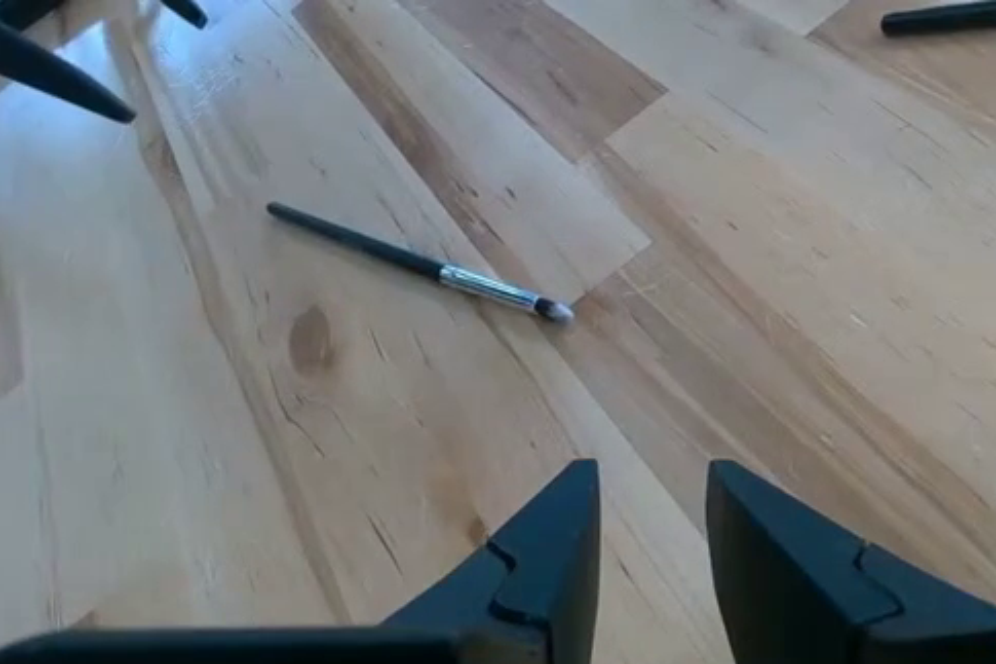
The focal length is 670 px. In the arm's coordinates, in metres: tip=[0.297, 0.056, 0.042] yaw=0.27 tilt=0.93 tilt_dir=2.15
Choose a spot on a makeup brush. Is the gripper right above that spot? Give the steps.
Makeup brush: at (452, 276)
Going straight down, the gripper lands at: (733, 559)
Error right in the picture ≈ -0.083 m
Error up in the picture ≈ 0.098 m
Picture right, in the arm's axes = (cos(yaw), sin(yaw)) = (cos(0.27), sin(0.27)) = (0.964, 0.267)
Picture up, in the arm's axes = (-sin(yaw), cos(yaw)) = (-0.267, 0.964)
Move = error right × picture right + error up × picture up = -0.083 × (0.964, 0.267) + 0.098 × (-0.267, 0.964) = (-0.106, 0.072) m
Goal = tip + move = (0.297, 0.056) + (-0.106, 0.072) = (0.191, 0.128) m
Length of the move = √((-0.106)² + 0.072²) = 0.128 m
Lined up (within 0.02 m)? 0.128 ≥ 0.02, so no
